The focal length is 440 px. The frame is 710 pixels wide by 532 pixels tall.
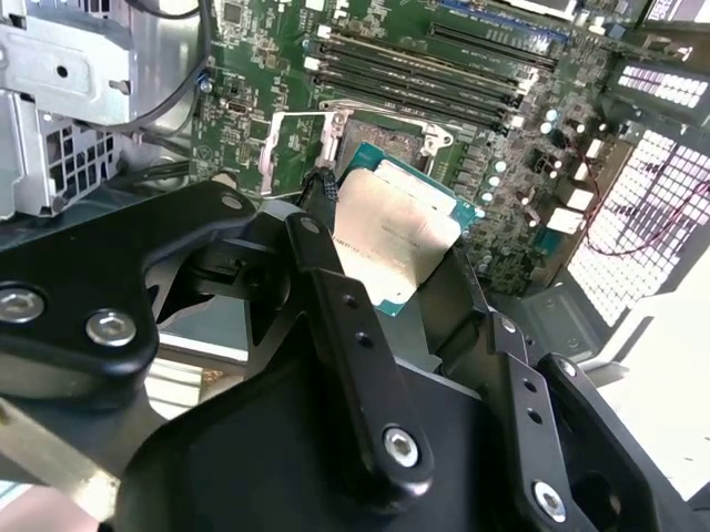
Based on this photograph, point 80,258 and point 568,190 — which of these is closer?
point 80,258

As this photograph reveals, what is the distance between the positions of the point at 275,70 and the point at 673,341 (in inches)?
12.15

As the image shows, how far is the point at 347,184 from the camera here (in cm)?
14.2

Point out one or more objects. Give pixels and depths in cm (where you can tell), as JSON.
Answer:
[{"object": "cpu", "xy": [389, 227], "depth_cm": 15.0}, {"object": "socket", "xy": [372, 137]}]

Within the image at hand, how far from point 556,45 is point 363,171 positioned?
240 mm

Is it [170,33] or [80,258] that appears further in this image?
[170,33]

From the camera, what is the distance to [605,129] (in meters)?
0.32

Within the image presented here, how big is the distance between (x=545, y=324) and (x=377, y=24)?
23.9 centimetres

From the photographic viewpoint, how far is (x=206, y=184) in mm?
109

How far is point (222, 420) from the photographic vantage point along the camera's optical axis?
6.2 centimetres

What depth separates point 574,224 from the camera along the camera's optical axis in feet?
1.09

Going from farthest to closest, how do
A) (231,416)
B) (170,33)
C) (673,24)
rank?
1. (170,33)
2. (673,24)
3. (231,416)

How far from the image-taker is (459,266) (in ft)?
0.48

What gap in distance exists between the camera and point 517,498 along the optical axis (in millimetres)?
67

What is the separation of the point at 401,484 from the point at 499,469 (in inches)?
1.00

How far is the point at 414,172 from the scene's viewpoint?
14.4cm

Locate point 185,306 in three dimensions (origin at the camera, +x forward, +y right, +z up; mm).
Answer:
(102, -39, -10)

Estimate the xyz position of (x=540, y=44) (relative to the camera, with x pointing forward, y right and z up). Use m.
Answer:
(0.297, 0.128, 0.149)
